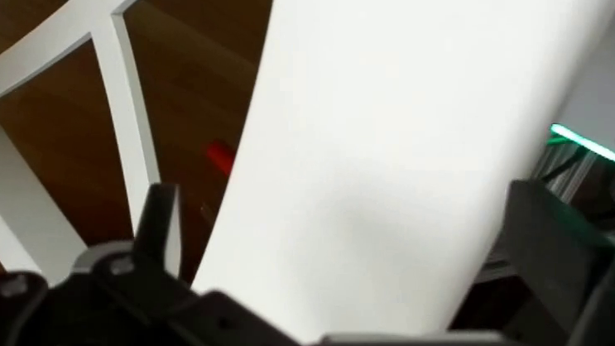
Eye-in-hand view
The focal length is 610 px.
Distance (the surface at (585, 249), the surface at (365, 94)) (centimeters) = 8
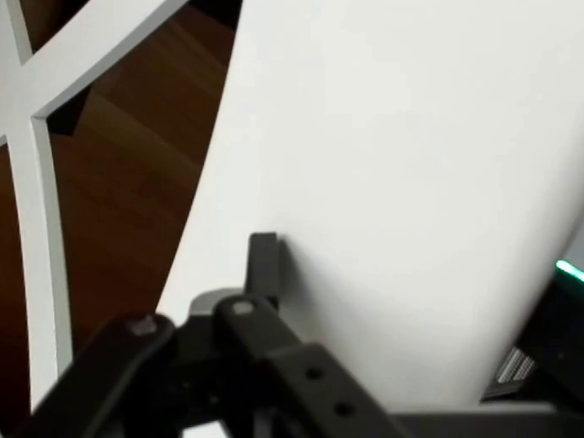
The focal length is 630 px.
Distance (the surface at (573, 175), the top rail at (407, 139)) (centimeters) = 4
